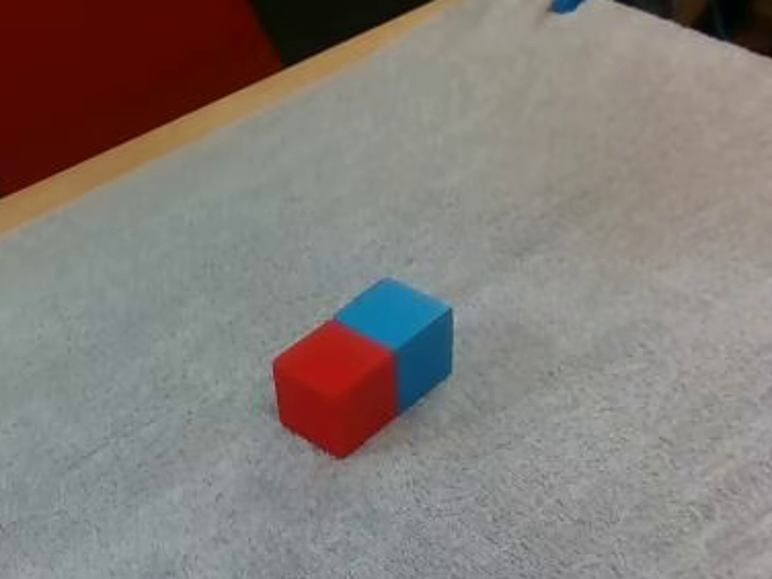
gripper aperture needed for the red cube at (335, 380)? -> 6 cm.
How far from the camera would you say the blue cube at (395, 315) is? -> 57 cm.
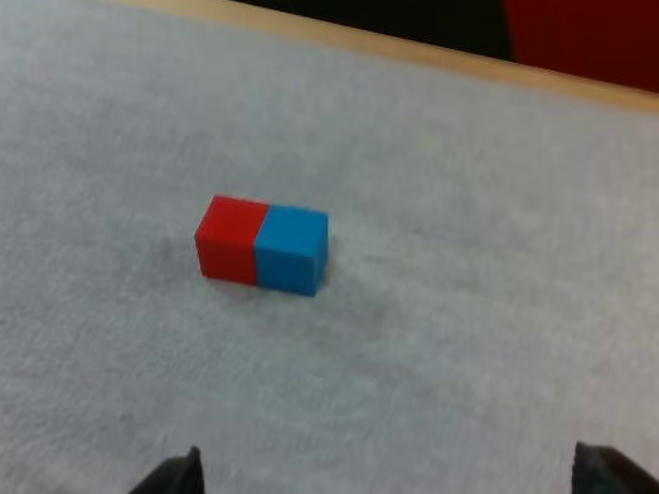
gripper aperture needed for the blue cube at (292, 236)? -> 5 cm.
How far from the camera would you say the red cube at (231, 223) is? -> 50 cm.
